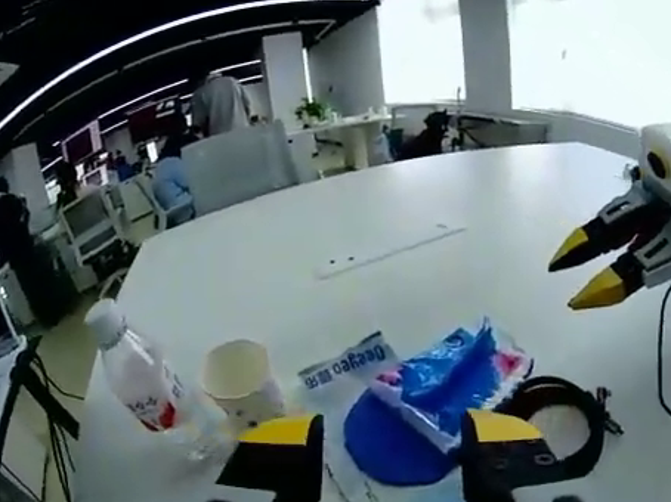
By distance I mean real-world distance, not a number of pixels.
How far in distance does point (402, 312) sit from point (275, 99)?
5.502 metres

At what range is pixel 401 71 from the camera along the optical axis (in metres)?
3.606

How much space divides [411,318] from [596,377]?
0.783 feet

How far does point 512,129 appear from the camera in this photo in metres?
2.091

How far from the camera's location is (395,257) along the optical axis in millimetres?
512

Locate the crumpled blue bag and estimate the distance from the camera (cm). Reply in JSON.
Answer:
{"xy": [448, 371], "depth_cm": 24.4}

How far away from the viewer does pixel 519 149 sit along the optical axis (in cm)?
119.1

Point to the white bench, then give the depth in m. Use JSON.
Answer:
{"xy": [470, 260], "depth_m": 0.468}

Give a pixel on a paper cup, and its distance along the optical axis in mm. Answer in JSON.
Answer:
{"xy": [241, 378], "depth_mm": 264}

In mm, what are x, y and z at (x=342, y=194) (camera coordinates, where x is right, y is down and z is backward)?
(17, -159, -864)

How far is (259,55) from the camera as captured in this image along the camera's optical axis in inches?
191.33

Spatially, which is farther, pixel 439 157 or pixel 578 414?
pixel 439 157

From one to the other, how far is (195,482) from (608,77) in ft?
9.200

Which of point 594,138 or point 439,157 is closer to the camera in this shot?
point 439,157

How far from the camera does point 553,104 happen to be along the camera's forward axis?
1.916m

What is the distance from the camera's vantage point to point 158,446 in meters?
0.256

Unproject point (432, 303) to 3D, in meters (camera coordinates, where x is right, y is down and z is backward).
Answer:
(0.127, 0.069, -0.394)

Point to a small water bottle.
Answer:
(138, 386)

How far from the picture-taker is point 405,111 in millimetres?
2790

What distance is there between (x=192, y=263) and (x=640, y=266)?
2.429 feet

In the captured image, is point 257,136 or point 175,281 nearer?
point 175,281
